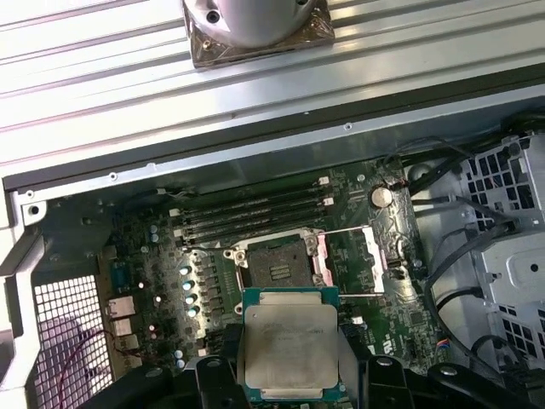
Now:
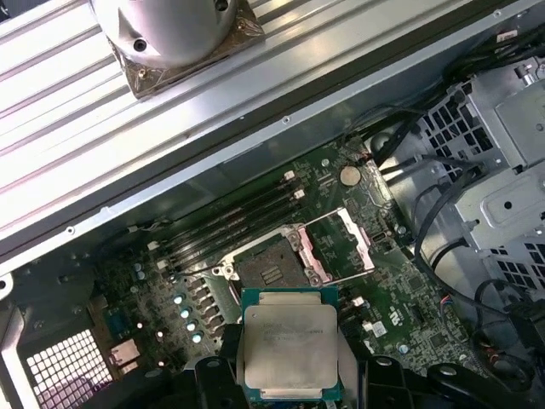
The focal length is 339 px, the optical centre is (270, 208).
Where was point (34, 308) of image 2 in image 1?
[55, 241]
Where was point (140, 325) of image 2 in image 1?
[141, 285]
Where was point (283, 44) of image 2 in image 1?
[349, 53]
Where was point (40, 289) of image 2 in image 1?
[64, 224]
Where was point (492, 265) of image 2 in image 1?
[496, 322]
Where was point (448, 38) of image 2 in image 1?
[528, 89]
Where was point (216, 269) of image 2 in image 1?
[228, 252]
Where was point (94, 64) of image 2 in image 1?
[163, 23]
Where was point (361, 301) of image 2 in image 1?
[360, 321]
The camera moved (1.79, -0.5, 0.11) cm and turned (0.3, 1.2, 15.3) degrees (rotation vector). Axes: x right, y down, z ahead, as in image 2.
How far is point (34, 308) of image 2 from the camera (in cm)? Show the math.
Match in image 1: (55, 241)
Lens distortion: small
With the camera's turn undone = (55, 241) rotated by (-0.3, -1.2, -15.3) degrees = (62, 301)
Parallax in x = 62 − 34 = 28 px
Pixels from centre = 62 − 270 = -208 px
Depth = (focal length × move right − pixels from centre × move ahead) ÷ parallax = (339 × 1.79 − (-208) × 0.11) ÷ 28 = (606.81 − (-22.88)) ÷ 28 = 629.69 ÷ 28 = 22.5 cm
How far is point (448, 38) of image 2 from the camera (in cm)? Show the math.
Match in image 1: (528, 89)
Lens distortion: small
With the camera's turn undone = (528, 89) rotated by (-0.3, -1.2, -15.3) degrees = (477, 31)
Parallax in x = 477 − 448 = 29 px
Pixels from centre = 477 − 270 = 207 px
Depth = (focal length × move right − pixels from centre × move ahead) ÷ parallax = (339 × 1.79 − 207 × 0.11) ÷ 29 = (606.81 − 22.77) ÷ 29 = 584.04 ÷ 29 = 20.1 cm
